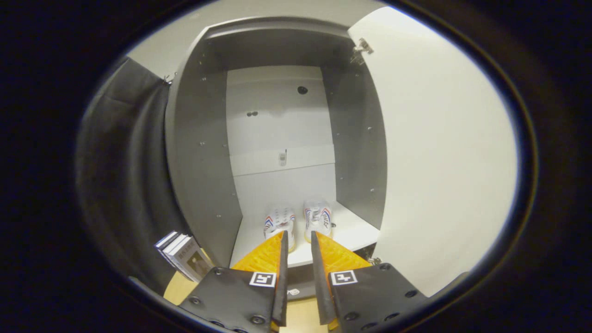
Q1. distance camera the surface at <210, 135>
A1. 273 mm

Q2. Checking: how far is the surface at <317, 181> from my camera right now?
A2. 519 mm

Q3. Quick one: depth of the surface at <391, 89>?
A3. 191 mm

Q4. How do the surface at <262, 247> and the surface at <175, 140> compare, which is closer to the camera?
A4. the surface at <262, 247>

